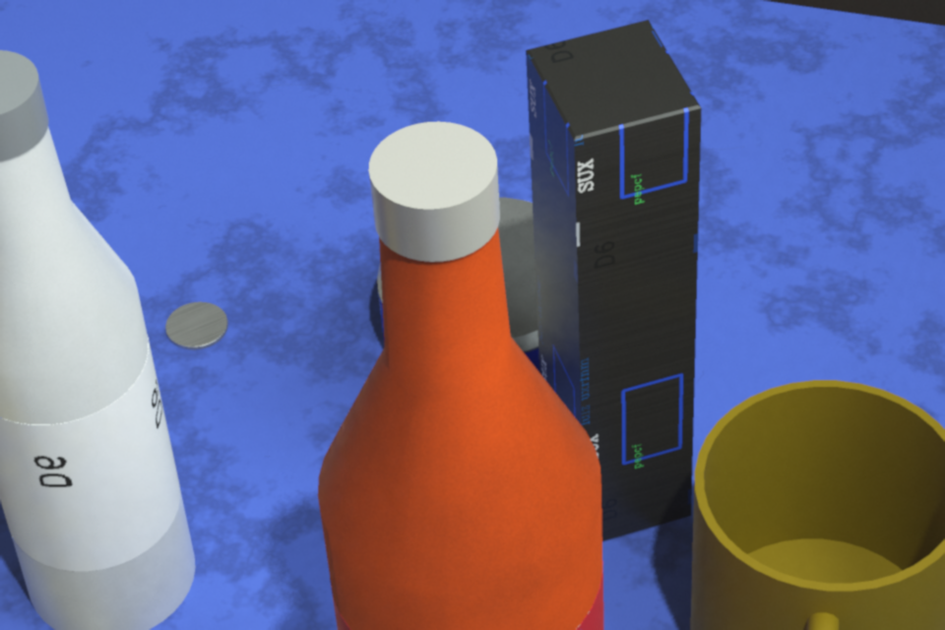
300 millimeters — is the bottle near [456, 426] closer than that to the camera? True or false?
false
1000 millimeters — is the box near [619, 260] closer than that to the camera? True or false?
true
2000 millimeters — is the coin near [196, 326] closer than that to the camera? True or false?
true
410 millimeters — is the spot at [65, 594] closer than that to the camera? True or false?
false
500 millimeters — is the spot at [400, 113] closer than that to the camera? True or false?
false
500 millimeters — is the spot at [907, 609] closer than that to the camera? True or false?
false
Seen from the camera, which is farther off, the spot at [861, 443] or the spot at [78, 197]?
Between the spot at [861, 443] and the spot at [78, 197], the more distant from the lens is the spot at [78, 197].
